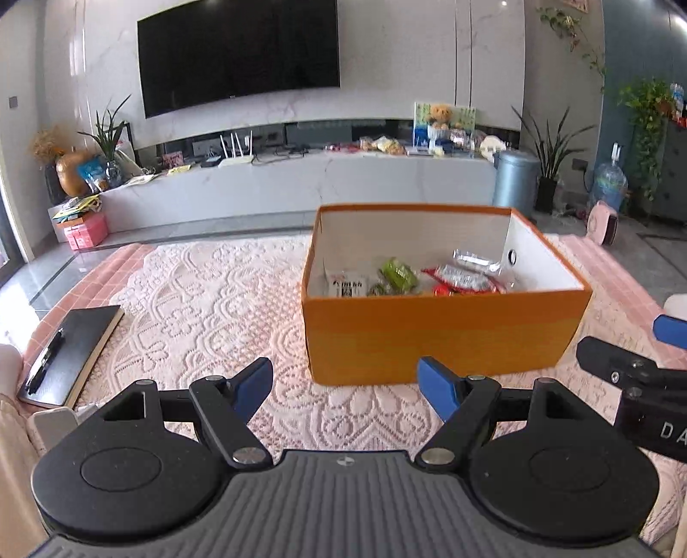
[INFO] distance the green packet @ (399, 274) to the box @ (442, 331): 15.6 cm
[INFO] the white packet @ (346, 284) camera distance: 45.1 cm
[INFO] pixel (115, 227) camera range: 170.1 cm
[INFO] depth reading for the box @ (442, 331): 27.2 cm
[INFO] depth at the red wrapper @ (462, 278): 39.3 cm
